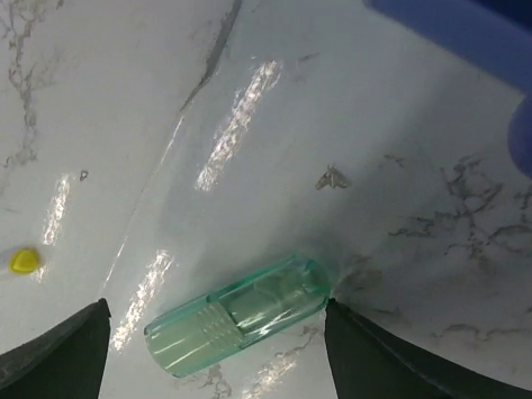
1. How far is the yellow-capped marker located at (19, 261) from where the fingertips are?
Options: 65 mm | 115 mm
115 mm
